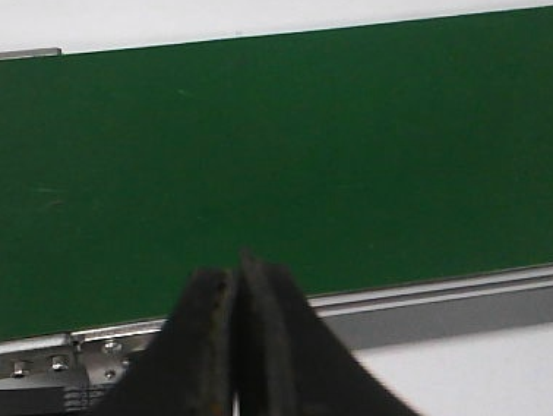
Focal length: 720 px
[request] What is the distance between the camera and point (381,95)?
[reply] About 36.3cm.
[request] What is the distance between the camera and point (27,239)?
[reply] About 30.6cm.
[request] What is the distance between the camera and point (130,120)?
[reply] About 34.3cm.
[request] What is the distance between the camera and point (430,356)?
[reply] About 36.9cm.
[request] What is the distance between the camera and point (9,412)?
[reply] About 28.2cm.
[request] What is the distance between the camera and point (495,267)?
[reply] About 31.9cm.
